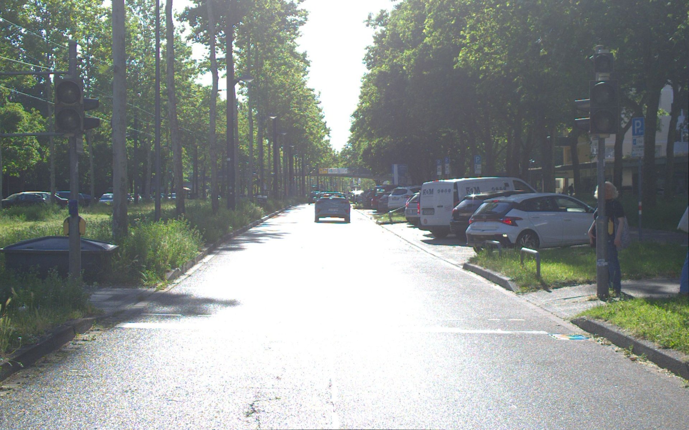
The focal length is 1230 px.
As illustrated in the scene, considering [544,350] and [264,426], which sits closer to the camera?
[264,426]

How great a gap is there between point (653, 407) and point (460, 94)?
196 ft

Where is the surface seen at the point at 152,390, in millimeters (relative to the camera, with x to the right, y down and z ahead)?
(-1442, 1360, 9361)

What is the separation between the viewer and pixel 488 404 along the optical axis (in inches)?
349

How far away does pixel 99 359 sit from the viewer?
10953 mm

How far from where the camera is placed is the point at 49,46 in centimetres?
6723

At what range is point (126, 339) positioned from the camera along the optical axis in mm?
12419

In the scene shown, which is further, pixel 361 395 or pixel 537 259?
pixel 537 259

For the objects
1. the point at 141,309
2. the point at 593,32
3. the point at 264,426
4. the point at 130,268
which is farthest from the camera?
the point at 593,32

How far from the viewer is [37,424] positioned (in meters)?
7.90

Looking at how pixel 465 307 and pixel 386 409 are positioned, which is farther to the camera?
pixel 465 307

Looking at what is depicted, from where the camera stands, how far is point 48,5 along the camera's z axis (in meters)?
66.8

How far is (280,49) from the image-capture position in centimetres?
6804

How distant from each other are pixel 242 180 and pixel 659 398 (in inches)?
1719

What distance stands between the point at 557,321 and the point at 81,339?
19.2 ft

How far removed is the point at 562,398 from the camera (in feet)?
30.5

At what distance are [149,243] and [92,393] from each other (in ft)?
37.4

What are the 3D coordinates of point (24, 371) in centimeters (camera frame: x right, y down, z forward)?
(-258, 130, 999)

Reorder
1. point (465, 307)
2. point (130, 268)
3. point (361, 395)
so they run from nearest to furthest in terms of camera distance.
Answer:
point (361, 395) < point (465, 307) < point (130, 268)

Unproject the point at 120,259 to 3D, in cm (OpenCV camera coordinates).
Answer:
(-349, 77, 1941)

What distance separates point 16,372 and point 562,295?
10153 millimetres

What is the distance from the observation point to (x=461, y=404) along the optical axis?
8.88m

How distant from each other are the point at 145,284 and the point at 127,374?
8.92 meters
